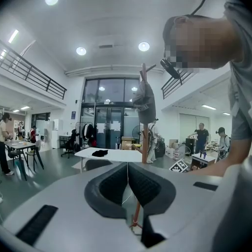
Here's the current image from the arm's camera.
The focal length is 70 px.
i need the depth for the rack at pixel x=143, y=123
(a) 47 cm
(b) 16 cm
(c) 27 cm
(a) 47 cm
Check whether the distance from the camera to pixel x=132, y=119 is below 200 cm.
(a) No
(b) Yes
(a) No
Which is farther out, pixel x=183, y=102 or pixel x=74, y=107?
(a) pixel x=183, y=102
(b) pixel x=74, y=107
(b) pixel x=74, y=107
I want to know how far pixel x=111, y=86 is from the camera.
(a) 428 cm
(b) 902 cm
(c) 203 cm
(a) 428 cm
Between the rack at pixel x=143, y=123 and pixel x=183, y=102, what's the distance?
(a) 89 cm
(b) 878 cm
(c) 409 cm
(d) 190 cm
(c) 409 cm
